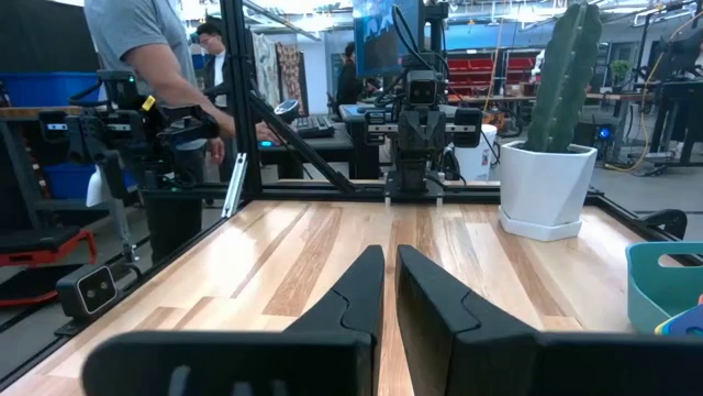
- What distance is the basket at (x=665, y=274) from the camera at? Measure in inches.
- 14.7 inches
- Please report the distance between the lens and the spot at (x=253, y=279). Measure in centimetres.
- 48.3 centimetres
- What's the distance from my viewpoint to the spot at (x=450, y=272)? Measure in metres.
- 0.488 metres
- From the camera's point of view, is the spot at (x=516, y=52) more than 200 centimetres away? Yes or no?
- yes
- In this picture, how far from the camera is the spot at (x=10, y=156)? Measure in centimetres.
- 215.9 centimetres
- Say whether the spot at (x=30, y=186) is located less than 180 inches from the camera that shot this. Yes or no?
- yes
